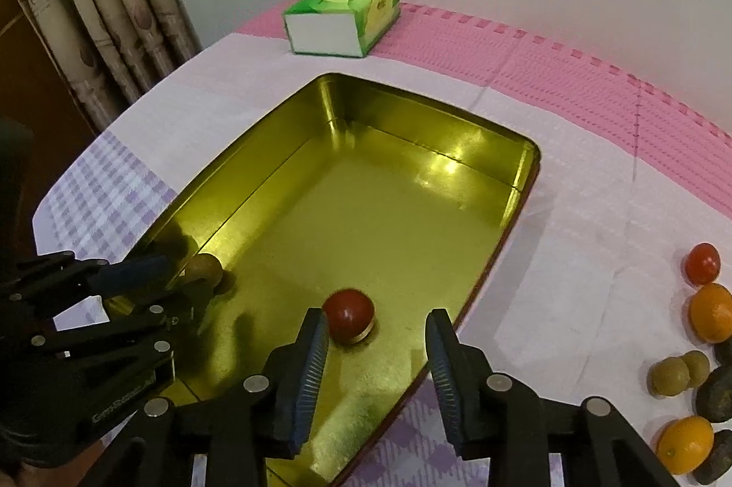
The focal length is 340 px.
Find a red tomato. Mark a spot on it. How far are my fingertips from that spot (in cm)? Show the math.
Where the fingertips would meet: pixel (379, 325), depth ≈ 12.9 cm
Red tomato: pixel (349, 314), depth ≈ 16.8 cm
Forward = object depth - fingertip depth = 16.8 - 12.9 = 3.9 cm
Right of the fingertips ≈ -1.5 cm
Down from the fingertips ≈ 0.6 cm
Total distance = √(forward² + right² + down²) = √(3.9² + (-1.5)² + 0.6²) = 4.2 cm
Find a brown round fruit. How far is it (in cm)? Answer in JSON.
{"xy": [205, 269], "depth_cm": 19.5}
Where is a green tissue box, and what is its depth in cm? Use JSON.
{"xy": [345, 15], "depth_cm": 30.4}
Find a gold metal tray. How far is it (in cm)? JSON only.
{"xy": [434, 143], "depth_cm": 24.2}
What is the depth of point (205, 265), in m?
0.196
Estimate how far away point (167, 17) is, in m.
0.724
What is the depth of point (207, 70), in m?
0.385
